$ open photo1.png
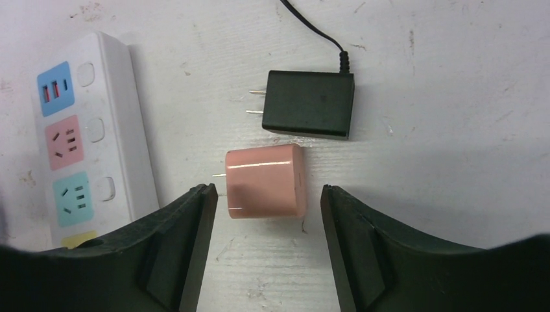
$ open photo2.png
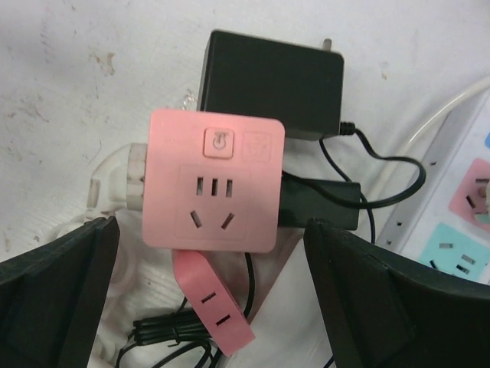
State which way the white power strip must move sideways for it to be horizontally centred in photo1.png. Right
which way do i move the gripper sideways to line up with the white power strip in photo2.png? Right
